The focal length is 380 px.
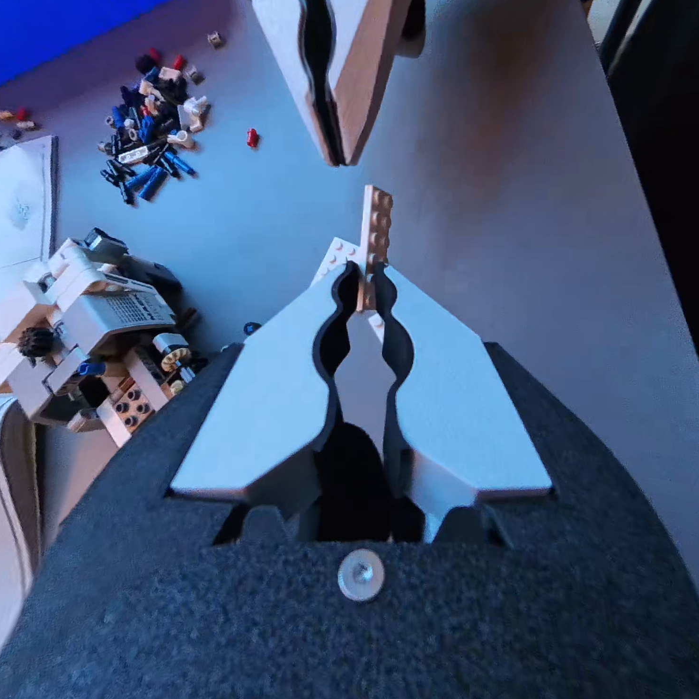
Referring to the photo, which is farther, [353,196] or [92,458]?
[92,458]

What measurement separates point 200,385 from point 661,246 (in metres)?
0.20

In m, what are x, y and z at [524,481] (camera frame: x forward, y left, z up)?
(0.066, -0.030, -0.022)

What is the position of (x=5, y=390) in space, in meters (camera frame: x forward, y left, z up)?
(0.186, 0.157, -0.017)

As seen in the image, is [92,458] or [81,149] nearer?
[92,458]

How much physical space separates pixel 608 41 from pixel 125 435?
0.76m

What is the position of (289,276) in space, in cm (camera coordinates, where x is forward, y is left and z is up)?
(21.7, 3.4, 4.3)

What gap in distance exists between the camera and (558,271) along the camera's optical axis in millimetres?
175

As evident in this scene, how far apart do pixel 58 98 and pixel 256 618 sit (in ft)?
1.29

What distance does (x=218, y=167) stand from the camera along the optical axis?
238 millimetres

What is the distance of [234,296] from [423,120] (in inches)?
5.86

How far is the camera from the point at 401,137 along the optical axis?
20.4 centimetres

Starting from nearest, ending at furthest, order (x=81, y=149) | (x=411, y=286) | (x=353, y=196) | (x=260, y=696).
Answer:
(x=260, y=696) < (x=411, y=286) < (x=353, y=196) < (x=81, y=149)

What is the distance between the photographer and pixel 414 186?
199mm

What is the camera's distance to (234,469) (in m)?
0.07

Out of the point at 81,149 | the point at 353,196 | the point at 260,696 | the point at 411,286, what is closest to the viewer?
the point at 260,696

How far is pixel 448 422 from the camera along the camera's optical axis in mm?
77

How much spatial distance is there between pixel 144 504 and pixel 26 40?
0.39 metres

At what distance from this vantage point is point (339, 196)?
0.21 m

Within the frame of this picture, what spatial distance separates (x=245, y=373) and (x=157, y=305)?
132 mm

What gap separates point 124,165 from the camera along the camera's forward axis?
0.26 meters

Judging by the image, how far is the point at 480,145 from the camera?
7.50 inches
